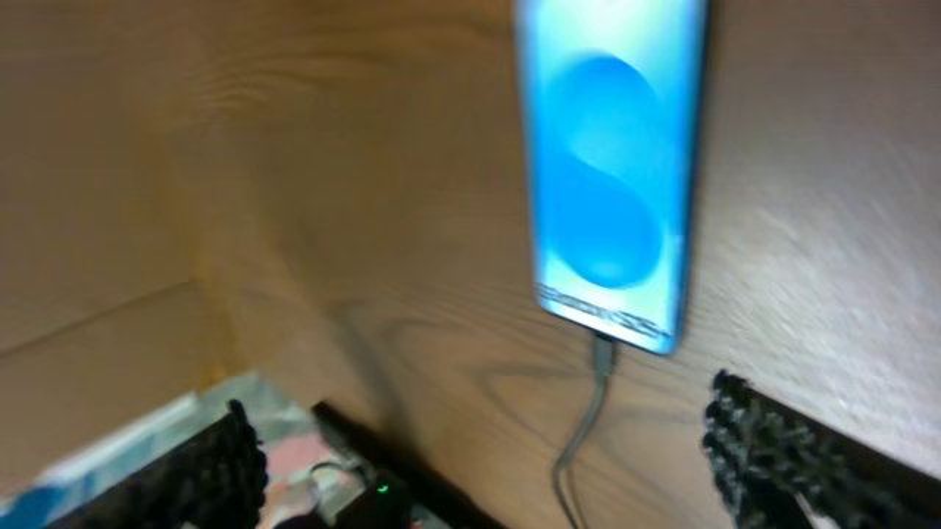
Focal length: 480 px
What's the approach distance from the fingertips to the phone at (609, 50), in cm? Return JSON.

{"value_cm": 12.3}

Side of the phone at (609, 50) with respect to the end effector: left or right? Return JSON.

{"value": "right"}

